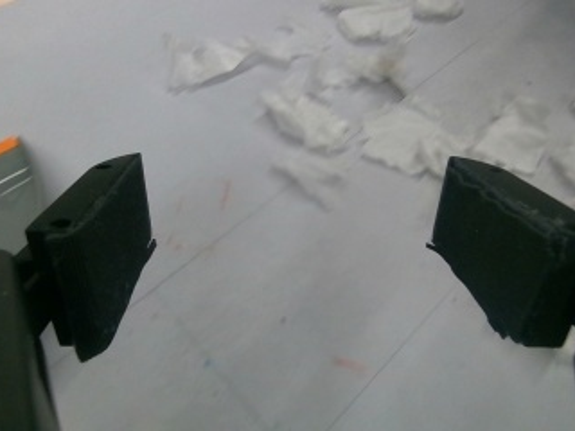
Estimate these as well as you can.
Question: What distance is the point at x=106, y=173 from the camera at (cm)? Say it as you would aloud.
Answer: Nine centimetres.

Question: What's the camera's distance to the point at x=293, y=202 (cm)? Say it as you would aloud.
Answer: Twenty centimetres.

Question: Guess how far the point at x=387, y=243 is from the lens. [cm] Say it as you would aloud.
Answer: Nineteen centimetres.

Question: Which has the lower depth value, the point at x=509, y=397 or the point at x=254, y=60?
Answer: The point at x=509, y=397.

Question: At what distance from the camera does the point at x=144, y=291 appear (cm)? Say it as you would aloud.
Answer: Eighteen centimetres.

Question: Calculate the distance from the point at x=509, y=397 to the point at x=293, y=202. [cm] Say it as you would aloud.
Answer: Twelve centimetres.

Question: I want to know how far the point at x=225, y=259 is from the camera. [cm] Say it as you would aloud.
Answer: Nineteen centimetres.

